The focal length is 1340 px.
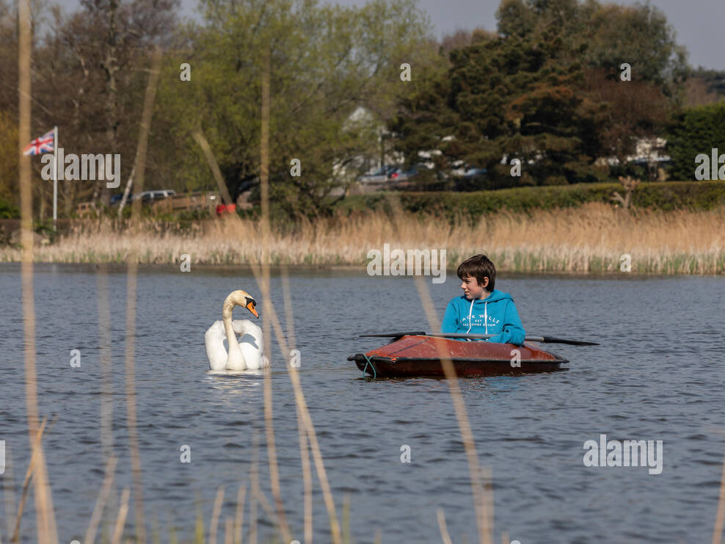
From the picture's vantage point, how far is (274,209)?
45.8 metres

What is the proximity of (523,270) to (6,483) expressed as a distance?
1003 inches

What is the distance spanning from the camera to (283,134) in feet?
177

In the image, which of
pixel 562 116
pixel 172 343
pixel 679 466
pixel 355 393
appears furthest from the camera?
pixel 562 116

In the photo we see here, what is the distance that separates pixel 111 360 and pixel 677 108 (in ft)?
183

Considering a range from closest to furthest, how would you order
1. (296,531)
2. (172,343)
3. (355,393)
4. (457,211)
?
(296,531) → (355,393) → (172,343) → (457,211)

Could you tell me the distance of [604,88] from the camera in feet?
225

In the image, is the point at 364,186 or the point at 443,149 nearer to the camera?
the point at 443,149

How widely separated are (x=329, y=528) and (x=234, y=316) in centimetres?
1569

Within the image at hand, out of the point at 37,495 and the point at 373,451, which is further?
the point at 373,451

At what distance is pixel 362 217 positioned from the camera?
3915cm

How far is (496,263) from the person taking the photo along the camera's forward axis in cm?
3283

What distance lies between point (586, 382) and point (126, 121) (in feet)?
141

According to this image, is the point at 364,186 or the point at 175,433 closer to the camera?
the point at 175,433

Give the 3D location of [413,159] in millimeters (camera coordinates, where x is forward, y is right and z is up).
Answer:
(63164, 2407, 5294)

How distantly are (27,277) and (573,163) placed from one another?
54.0m

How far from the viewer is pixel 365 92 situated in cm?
5872

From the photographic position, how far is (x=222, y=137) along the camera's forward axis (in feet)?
186

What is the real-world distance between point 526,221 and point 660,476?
2745 cm

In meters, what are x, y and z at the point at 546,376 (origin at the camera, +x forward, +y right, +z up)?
(14.03, 1.94, -1.10)

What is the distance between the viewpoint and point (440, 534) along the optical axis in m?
7.09

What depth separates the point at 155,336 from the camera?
59.9 feet

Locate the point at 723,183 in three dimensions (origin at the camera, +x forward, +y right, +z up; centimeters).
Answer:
(4931, 1341, 327)
